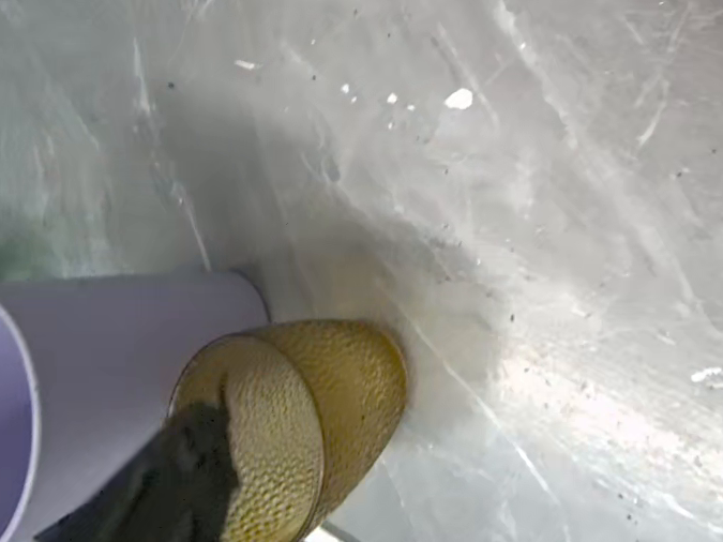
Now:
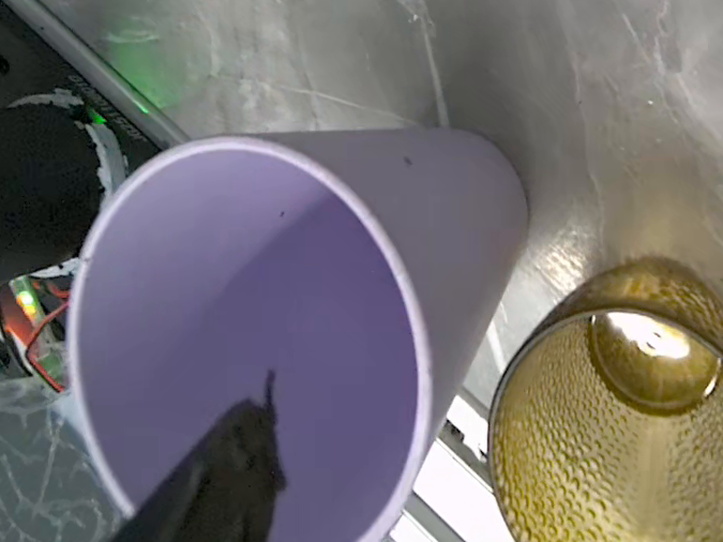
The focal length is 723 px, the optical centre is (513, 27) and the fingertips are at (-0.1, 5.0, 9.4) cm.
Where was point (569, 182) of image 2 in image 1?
[289, 285]
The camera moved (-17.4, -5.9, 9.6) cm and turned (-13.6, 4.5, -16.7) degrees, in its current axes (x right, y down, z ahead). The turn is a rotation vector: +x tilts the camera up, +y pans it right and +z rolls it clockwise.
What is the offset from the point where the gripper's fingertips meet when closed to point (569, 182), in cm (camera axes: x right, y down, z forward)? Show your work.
Match in image 1: (289, 285)
Lens distortion: small
Without the rotation = (289, 285) rotated by (13.6, -4.5, 16.7) degrees = (197, 30)
Shift in x = 197 − 569 = -372 px
Pixels from centre = 197 − 513 = -316 px
Depth = (focal length × move right − pixels from centre × move ahead) ÷ shift = (723 × (-17.4) − (-316) × 9.6) ÷ (-372) = (-12580.2 − (-3033.6)) ÷ (-372) = -9546.6 ÷ (-372) = 25.7 cm
Right of the camera ≈ 2.0 cm
Down from the camera ≈ 5.2 cm
From the fingertips = (right, down, depth) − fingertips = (2.0, 5.2, 25.7) − (-0.1, 5.0, 9.4) = (2.1, 0.2, 16.3) cm
If I closed now, would that point be between the fingertips? no
